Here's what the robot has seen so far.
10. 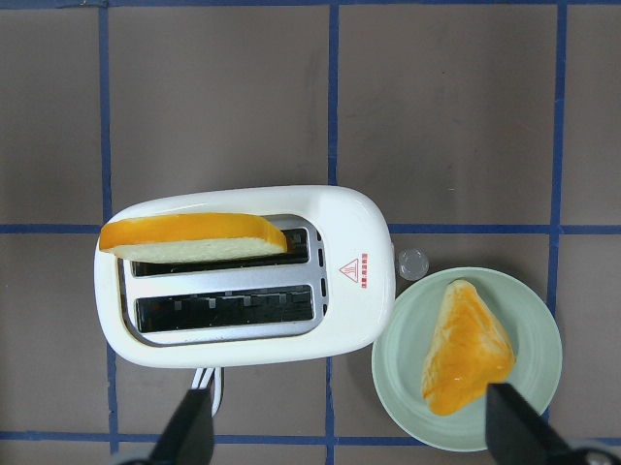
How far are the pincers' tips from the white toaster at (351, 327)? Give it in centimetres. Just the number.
16.7
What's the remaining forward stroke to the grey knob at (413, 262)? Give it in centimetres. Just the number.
18.2
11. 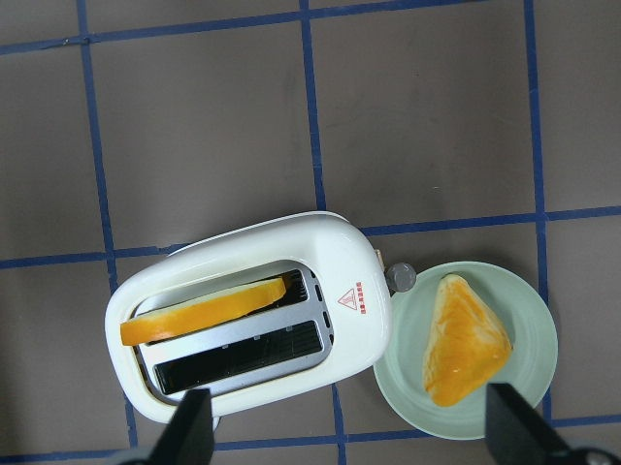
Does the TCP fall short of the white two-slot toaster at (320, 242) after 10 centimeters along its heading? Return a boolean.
true
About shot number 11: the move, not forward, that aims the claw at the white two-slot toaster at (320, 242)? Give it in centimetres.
left by 0.7, up by 3.4
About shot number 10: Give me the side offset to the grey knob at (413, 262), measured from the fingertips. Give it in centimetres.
right by 6.4
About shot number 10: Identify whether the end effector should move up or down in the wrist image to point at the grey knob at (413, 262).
up
